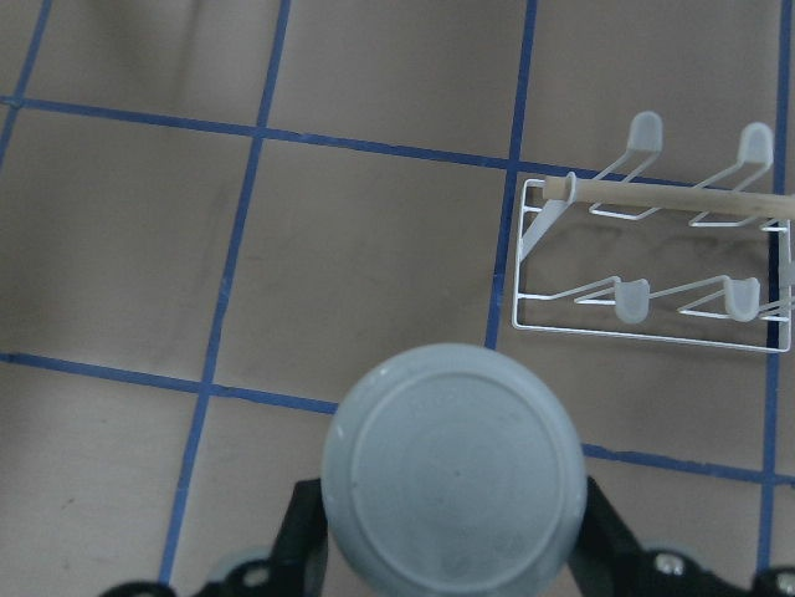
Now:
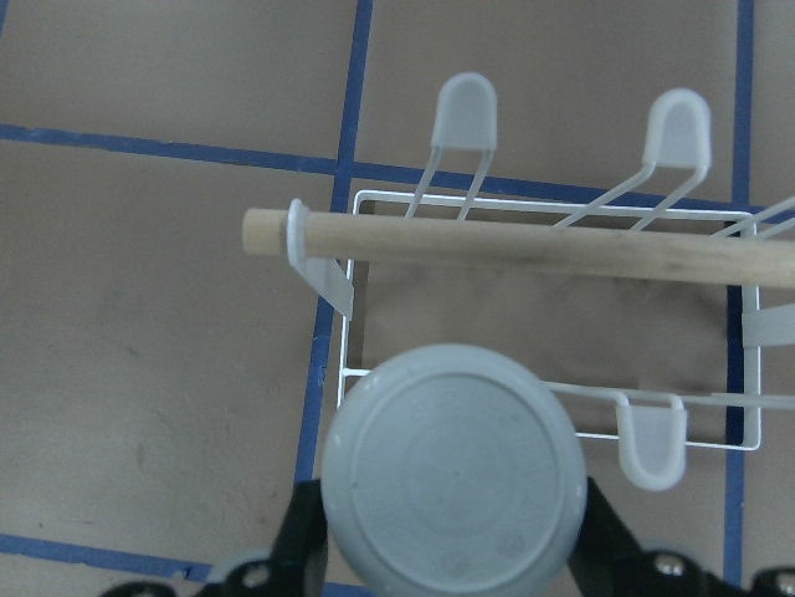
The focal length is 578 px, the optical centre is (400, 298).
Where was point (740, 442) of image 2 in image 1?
[777, 346]
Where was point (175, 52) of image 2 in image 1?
[397, 85]
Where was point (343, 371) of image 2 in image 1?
[517, 295]
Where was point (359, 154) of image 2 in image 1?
[523, 156]
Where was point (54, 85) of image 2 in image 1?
[315, 104]
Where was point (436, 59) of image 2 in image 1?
[574, 94]
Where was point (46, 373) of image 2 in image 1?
[317, 293]
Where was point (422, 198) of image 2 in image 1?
hidden
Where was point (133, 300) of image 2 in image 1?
[374, 247]
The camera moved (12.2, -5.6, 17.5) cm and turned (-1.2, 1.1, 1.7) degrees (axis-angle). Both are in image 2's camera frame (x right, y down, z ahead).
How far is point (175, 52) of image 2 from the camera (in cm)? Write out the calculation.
Match in image 1: (397, 85)
Lens distortion: small
Without the rotation = (397, 85) rotated by (1.2, -1.1, -1.7) degrees = (379, 71)
Shift in x = 379 - 175 = 204 px
Pixels from centre = 379 - 400 = -21 px
Depth = (focal length * move right - pixels from centre * move ahead) / shift = (578 * 12.2 - (-21) * 17.5) / 204 = (7051.6 - (-367.5)) / 204 = 7419.1 / 204 = 36.4 cm
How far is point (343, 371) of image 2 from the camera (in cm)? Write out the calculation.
Match in image 1: (517, 295)
Lens distortion: small
Without the rotation = (517, 295) rotated by (1.2, -1.1, -1.7) degrees = (505, 280)
Shift in x = 505 - 343 = 162 px
Pixels from centre = 505 - 400 = 105 px
Depth = (focal length * move right - pixels from centre * move ahead) / shift = (578 * 12.2 - 105 * 17.5) / 162 = (7051.6 - 1837.5) / 162 = 5214.1 / 162 = 32.2 cm
